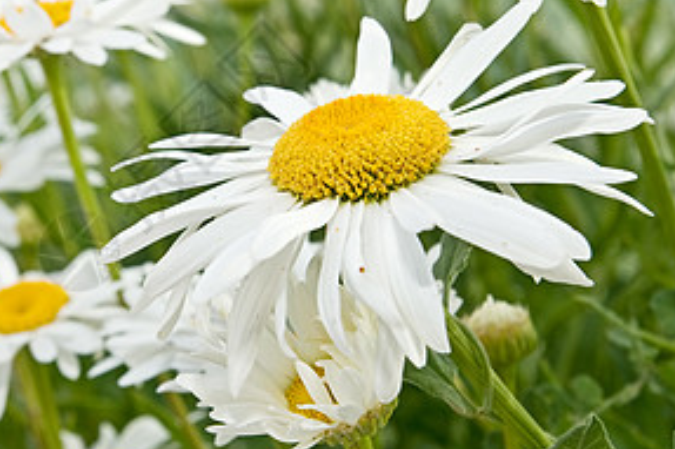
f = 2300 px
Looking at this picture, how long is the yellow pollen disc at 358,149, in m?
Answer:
0.025 m
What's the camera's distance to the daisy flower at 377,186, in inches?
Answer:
12.2 in
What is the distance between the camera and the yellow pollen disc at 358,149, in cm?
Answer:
31.2 cm
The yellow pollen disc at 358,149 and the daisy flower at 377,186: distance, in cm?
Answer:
0.6 cm
